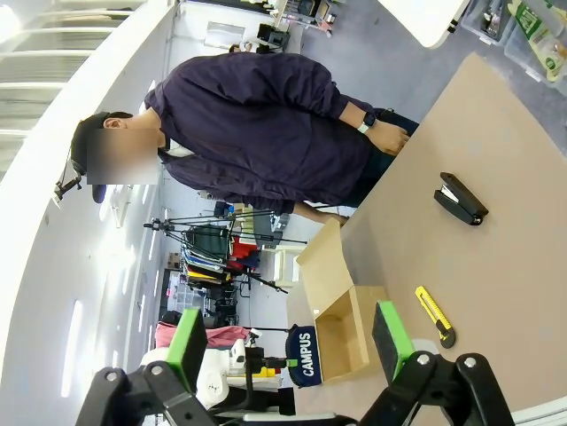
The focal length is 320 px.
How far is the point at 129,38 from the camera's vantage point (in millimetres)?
3199

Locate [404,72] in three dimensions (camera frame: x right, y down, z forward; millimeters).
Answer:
(872, -1063, 2034)

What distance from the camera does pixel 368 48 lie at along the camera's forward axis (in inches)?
100.61

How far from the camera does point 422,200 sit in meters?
0.630

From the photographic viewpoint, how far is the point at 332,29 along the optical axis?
336.6 centimetres

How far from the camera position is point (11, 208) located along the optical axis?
6.184 feet

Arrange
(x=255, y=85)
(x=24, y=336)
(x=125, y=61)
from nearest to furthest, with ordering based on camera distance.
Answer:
(x=255, y=85), (x=24, y=336), (x=125, y=61)

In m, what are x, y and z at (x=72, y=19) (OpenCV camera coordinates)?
(-3.072, -2.918, 3.264)

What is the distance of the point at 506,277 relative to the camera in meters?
0.407

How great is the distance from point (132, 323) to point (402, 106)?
544.8 cm

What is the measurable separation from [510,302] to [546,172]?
0.659ft

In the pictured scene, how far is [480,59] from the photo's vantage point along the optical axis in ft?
1.544

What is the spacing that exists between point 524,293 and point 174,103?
888 millimetres

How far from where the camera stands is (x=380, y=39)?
235.8 cm

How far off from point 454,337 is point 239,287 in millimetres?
6221

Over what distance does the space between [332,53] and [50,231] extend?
3504mm

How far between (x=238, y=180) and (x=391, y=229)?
1.535 feet

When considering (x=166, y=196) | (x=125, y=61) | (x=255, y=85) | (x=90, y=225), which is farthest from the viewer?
(x=166, y=196)

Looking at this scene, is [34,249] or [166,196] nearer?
[34,249]

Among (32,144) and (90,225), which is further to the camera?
(90,225)

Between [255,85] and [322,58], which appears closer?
[255,85]

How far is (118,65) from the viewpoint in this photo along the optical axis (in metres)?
2.943

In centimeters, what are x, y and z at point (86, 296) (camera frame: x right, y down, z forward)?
(-247.0, 96.2, 342.1)
